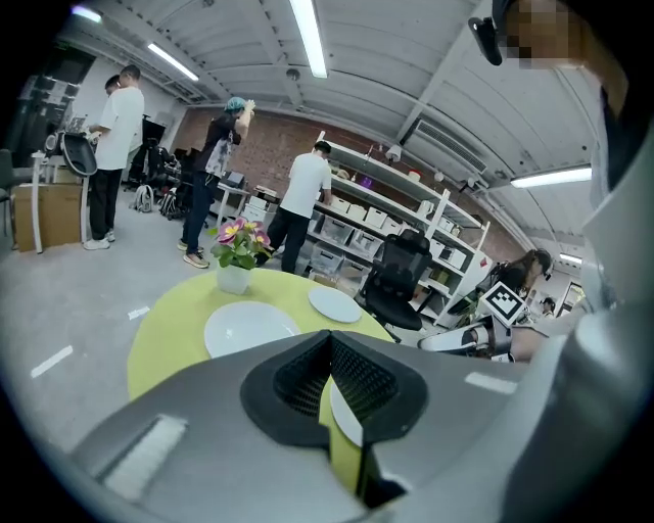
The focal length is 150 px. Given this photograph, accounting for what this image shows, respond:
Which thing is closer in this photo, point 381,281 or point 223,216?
point 381,281

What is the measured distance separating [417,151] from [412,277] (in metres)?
2.20

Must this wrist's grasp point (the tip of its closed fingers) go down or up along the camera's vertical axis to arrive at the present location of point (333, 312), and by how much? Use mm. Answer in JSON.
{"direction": "down", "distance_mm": 73}

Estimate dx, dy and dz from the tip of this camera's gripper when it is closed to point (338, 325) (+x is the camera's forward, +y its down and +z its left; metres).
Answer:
(0.222, 0.096, -0.015)

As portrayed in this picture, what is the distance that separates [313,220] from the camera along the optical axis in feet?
6.47

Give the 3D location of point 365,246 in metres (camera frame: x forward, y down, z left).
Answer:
(2.071, -0.168, -0.502)

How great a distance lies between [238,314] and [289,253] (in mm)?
1443

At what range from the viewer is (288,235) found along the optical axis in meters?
1.63

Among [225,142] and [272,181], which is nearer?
[225,142]

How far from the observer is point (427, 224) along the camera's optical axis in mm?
1911

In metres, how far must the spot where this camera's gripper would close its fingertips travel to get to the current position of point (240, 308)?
0.21

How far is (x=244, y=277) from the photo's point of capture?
270 millimetres

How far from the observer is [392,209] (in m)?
2.24

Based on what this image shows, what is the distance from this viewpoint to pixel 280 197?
2593 mm

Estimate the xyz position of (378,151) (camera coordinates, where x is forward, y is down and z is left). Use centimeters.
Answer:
(228.8, -185.2, -86.3)

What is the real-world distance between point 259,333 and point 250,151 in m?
3.45

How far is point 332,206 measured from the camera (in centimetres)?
199.6

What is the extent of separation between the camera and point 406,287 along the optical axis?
55.99 inches

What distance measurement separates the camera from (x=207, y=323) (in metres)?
0.18

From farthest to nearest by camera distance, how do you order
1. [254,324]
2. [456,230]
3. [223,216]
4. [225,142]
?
[223,216] > [456,230] > [225,142] > [254,324]

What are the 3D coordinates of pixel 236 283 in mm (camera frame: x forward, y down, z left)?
(268, 47, 175)

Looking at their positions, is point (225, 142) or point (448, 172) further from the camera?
point (448, 172)

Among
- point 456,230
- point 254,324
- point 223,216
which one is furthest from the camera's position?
point 223,216

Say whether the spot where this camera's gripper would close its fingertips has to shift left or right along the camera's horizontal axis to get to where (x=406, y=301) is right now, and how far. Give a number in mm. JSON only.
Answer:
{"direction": "right", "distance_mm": 768}

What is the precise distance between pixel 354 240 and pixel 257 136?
9.169 feet

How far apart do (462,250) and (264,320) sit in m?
3.06

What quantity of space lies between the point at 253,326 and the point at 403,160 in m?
3.10
